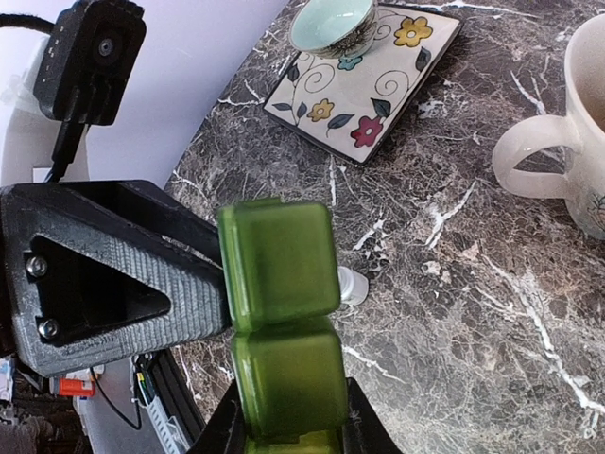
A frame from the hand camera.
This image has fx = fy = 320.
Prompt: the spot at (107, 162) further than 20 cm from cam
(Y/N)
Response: Y

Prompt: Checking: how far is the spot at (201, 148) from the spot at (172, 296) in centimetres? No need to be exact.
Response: 51

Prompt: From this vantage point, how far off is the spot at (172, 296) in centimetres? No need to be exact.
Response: 7

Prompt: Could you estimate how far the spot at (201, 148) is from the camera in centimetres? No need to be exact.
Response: 55

